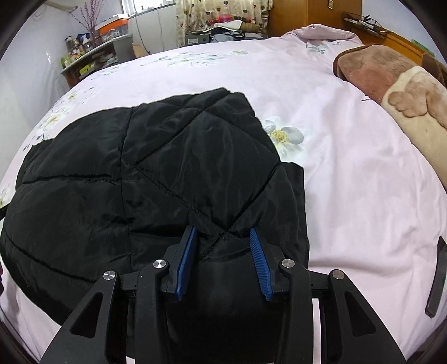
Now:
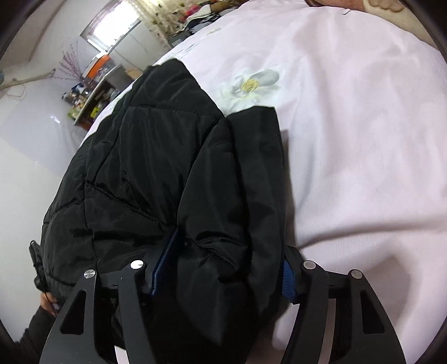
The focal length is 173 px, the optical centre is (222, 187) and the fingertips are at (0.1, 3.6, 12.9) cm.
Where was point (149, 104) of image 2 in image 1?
[229, 120]
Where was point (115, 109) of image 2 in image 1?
[172, 100]
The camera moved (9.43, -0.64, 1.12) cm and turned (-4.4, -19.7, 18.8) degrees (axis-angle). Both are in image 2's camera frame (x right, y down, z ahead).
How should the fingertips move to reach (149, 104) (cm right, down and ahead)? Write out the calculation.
Match in image 1: (229, 120)
Lens distortion: too large to triangulate
Depth ~ 12.5 cm
Right of the camera ~ -6.2 cm
Down from the camera ~ -7.1 cm
Offset = (right, down, depth) - fingertips = (-6.2, -7.1, 12.5) - (0.1, 3.6, 12.9) = (-6.3, -10.7, -0.4) cm
Between the fingers? no
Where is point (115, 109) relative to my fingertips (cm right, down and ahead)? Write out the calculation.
Match in image 1: (172, 100)
Lens distortion: too large to triangulate
Depth ~ 14.0 cm
Right of the camera ~ -11.1 cm
Down from the camera ~ -8.1 cm
Offset = (right, down, depth) - fingertips = (-11.1, -8.1, 14.0) - (0.1, 3.6, 12.9) = (-11.2, -11.7, 1.1) cm
Between the fingers? no
